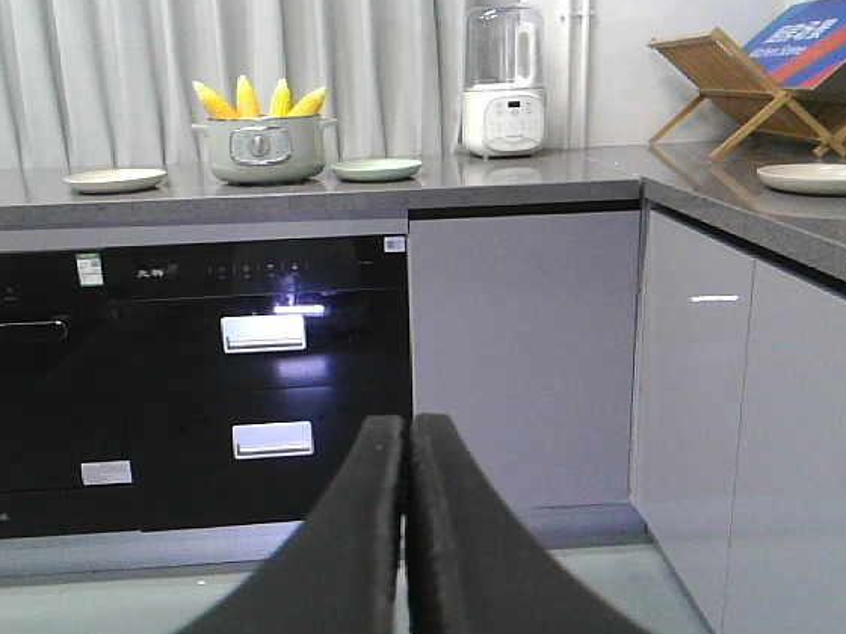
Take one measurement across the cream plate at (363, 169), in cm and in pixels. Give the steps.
True size ≈ 17.7 cm
Edges: (333, 169), (417, 169)
Size in pixels = 417 - 333 = 84 px
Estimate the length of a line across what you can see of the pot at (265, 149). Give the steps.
True size ≈ 12.4 cm
Edges: (264, 118), (266, 181)
Size in pixels = sqrt((266 - 264)^2 + (181 - 118)^2) = 63 px
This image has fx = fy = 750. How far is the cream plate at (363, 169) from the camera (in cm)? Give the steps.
Distance from the camera = focal length * true size / size in pixels = 750 * 17.7 / 84 = 158.0 cm
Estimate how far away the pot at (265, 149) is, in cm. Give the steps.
Distance from the camera = focal length * true size / size in pixels = 750 * 12.4 / 63 = 147.6 cm
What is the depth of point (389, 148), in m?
2.053
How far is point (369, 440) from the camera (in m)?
0.108
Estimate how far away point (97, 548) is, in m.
1.611
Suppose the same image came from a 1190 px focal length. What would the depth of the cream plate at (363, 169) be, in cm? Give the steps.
Distance from the camera = focal length * true size / size in pixels = 1190 * 17.7 / 84 = 250.8 cm
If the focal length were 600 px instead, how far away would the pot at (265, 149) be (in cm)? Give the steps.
Distance from the camera = focal length * true size / size in pixels = 600 * 12.4 / 63 = 118.1 cm
